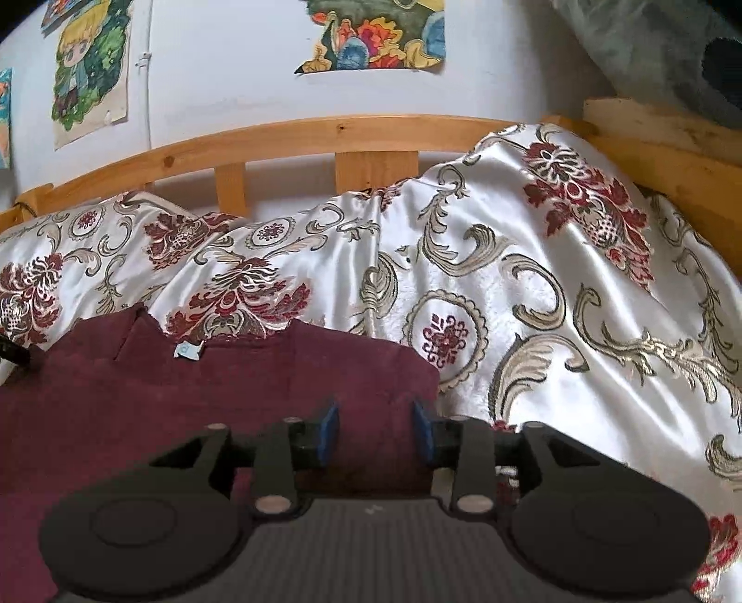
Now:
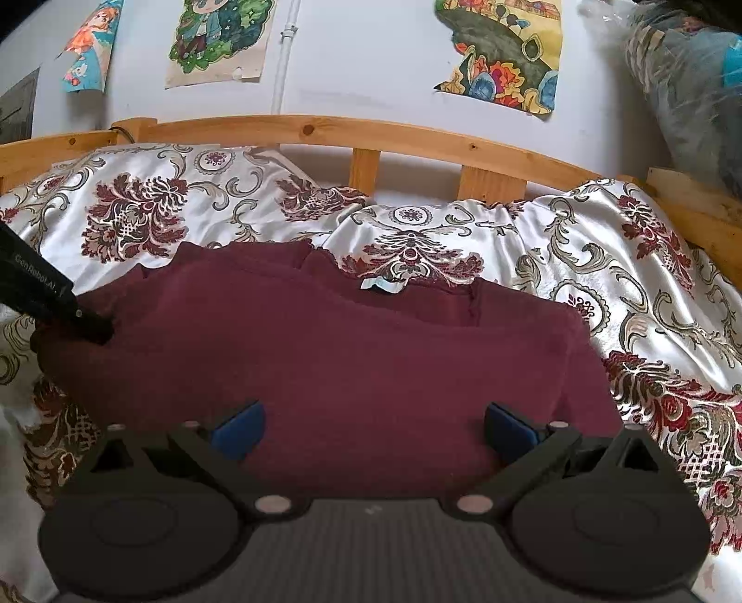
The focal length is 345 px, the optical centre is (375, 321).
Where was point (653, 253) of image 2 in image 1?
[569, 224]
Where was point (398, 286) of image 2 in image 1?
[200, 352]
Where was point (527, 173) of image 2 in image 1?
[417, 141]
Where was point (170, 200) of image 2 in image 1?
[47, 280]
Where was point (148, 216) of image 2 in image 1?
[29, 303]
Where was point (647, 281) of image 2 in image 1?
[563, 271]
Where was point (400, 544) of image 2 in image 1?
on the gripper
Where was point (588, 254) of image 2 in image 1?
[471, 242]
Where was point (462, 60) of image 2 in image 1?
[323, 31]
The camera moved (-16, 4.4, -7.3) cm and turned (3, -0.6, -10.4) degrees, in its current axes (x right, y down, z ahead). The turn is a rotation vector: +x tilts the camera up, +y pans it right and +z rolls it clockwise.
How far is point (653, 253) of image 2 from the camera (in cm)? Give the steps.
Same point in image 1: (569, 224)
Lens distortion: too large to triangulate
Depth by eye ~ 28.5 cm
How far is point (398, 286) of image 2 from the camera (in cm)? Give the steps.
Same point in image 1: (200, 352)
Lens distortion: too large to triangulate
Depth by eye ~ 31.9 cm
